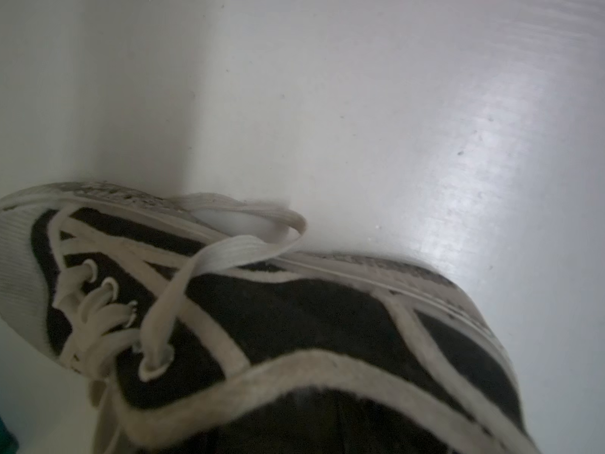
The camera sees point (157, 53) at a depth of 0.117 m.
Looking through the camera, point (489, 133) is about 0.119 m away.
The camera sees point (149, 94) at a depth of 0.121 m.
Taking depth into account, point (146, 84) and point (149, 94) are 0.005 m apart.
